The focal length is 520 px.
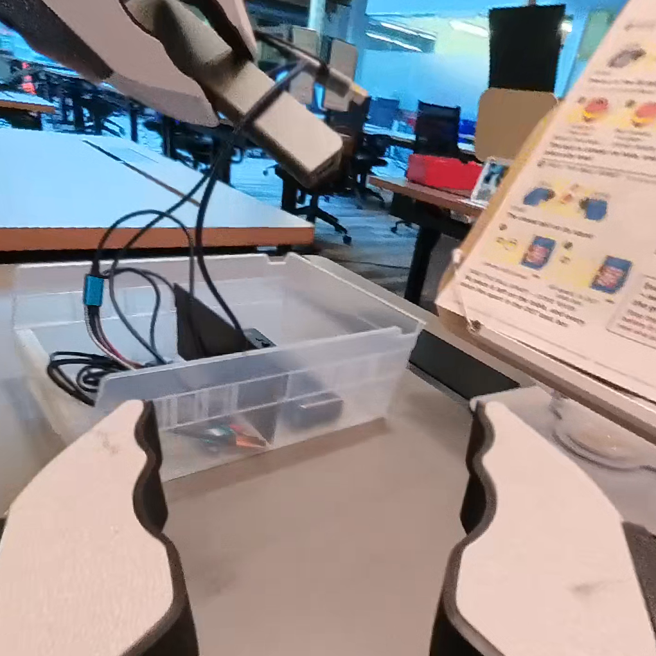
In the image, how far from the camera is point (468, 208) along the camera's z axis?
205.6 cm

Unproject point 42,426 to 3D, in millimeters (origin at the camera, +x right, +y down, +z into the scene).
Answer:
(-232, 83, 404)

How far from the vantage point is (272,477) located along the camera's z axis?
39.0 cm

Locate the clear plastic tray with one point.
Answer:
(265,396)

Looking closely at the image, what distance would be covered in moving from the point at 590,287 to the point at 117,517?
42.3 centimetres

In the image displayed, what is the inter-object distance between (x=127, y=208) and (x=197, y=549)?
77.9 centimetres

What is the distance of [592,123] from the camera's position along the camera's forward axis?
485 millimetres

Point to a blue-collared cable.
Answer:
(94, 290)

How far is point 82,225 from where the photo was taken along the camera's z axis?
31.62 inches

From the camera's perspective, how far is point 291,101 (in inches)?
10.71

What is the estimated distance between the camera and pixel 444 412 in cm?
53.2

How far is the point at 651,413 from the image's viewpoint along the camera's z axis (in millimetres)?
351

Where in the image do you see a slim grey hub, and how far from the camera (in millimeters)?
(272, 115), 267 millimeters

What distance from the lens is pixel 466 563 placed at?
7.4 centimetres

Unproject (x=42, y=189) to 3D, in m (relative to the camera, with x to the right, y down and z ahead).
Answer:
(-0.515, -0.232, 0.984)

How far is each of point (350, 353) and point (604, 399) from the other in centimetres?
18.8
